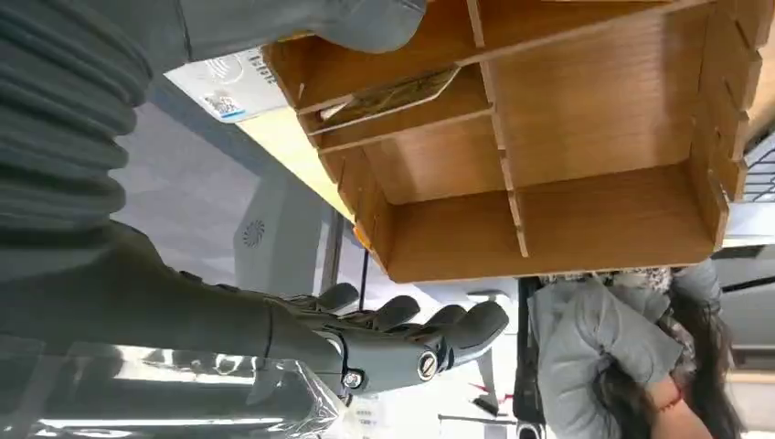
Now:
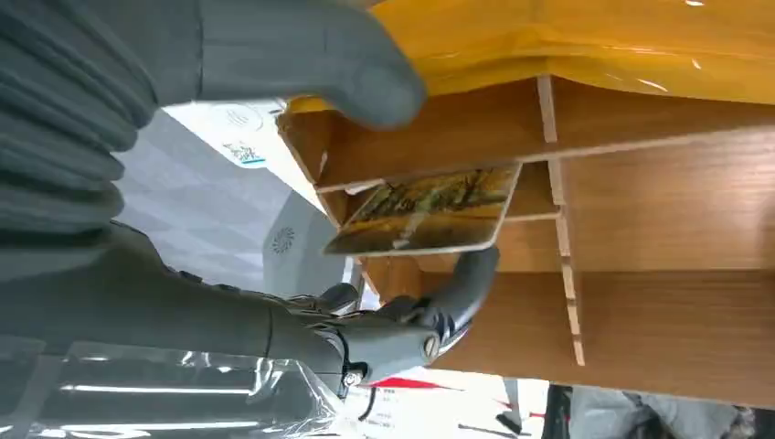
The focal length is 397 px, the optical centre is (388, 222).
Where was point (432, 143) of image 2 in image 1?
[390, 63]
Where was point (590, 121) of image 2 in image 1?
[508, 30]
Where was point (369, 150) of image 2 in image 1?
[338, 76]
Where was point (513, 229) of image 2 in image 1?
[463, 151]
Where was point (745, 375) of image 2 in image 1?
[646, 245]
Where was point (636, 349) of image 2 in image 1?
[567, 239]
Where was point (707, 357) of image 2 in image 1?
[620, 236]
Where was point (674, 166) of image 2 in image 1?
[582, 79]
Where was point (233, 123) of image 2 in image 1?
[214, 73]
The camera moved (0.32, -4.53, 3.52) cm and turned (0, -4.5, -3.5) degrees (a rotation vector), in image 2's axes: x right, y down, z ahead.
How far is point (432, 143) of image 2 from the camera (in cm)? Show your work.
Match in image 1: (390, 63)
Lens distortion: small
Without the rotation = (390, 63) rotated by (0, 4.5, 3.5) degrees = (431, 64)
Parallax in y = 64 − 143 = -79 px
Pixels from centre = 64 − 222 = -158 px
Depth = (focal length × move down − pixels from centre × move ahead) ÷ parallax = (397 × (-4.53) − (-158) × 3.52) ÷ (-79) = (-1798.41 − (-556.16)) ÷ (-79) = -1242.25 ÷ (-79) = 15.7 cm
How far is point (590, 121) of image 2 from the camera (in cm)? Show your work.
Match in image 1: (508, 30)
Lens distortion: small
Without the rotation = (508, 30) rotated by (0, 4.5, 3.5) degrees = (555, 33)
Parallax in y = 33 − 121 = -88 px
Pixels from centre = 33 − 222 = -189 px
Depth = (focal length × move down − pixels from centre × move ahead) ÷ parallax = (397 × (-4.53) − (-189) × 3.52) ÷ (-88) = (-1798.41 − (-665.28)) ÷ (-88) = -1133.13 ÷ (-88) = 12.9 cm
